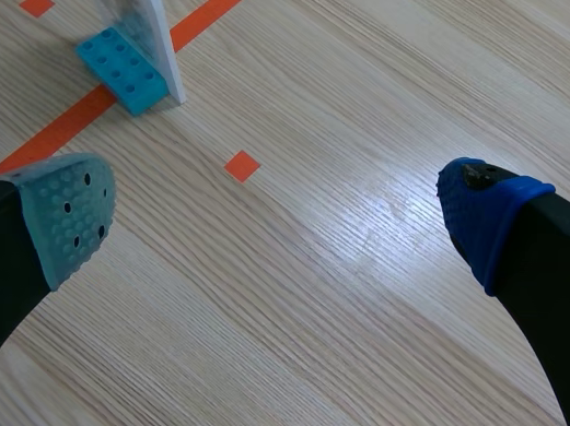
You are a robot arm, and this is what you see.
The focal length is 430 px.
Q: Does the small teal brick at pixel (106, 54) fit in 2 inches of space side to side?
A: yes
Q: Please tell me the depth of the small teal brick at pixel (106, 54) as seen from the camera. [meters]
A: 0.311 meters
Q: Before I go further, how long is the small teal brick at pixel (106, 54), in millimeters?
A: 67 millimeters
